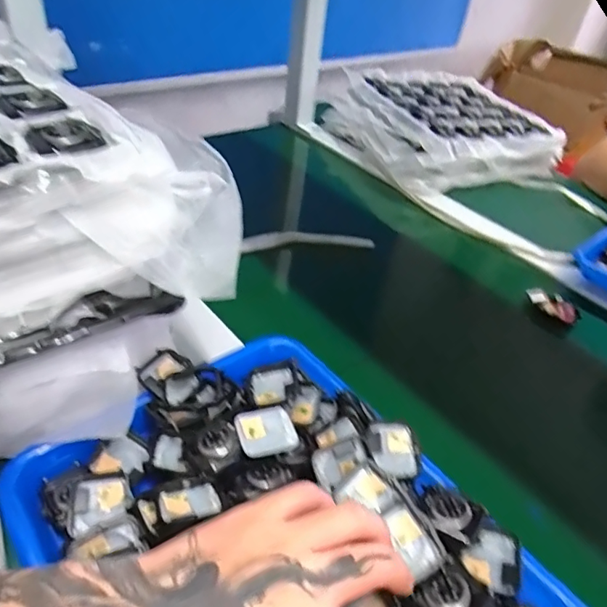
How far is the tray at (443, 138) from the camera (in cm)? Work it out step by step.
Opposite edges: (347, 71), (531, 179)
Actual span ~ 36.2 cm
Span in the image = sqrt((531 - 347)**2 + (179 - 71)**2) = 213 px
Focal length ~ 520 px
Depth = focal length * actual span / span in the image = 520 * 36.2 / 213 = 88.4 cm
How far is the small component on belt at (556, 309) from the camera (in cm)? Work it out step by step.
Opposite edges: (527, 289), (575, 323)
Actual span ~ 6.7 cm
Span in the image = sqrt((575 - 527)**2 + (323 - 289)**2) = 59 px
Depth = focal length * actual span / span in the image = 520 * 6.7 / 59 = 59.1 cm
